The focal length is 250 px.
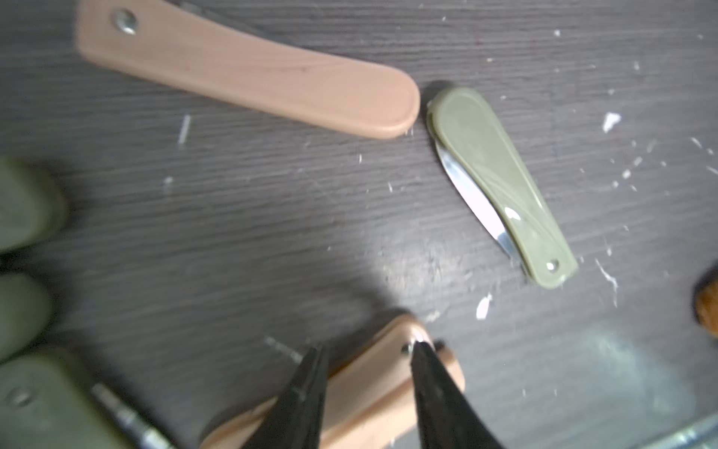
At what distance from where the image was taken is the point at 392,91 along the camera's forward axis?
90 millimetres

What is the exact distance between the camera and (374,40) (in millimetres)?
92

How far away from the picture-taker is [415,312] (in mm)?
110

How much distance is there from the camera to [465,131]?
100mm

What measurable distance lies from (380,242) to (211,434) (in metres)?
0.094

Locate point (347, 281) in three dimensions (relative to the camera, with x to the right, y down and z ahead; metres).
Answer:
(-0.007, 0.025, 0.101)

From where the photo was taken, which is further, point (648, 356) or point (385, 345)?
point (648, 356)

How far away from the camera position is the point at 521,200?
112 mm

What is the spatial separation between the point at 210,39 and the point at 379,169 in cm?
6.7

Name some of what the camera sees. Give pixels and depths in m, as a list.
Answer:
- peach knife (362, 393): 0.099 m
- table (272, 234): 0.092 m

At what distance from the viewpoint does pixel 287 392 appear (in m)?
0.068

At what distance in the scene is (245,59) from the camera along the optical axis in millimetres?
80

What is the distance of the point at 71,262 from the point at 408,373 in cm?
12.1

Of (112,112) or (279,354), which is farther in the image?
(279,354)

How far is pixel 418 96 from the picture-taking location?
0.092 m

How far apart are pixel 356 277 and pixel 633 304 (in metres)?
0.165

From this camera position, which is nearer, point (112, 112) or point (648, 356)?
point (112, 112)

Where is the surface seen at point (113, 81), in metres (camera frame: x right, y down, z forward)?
(-0.076, -0.038, 0.076)
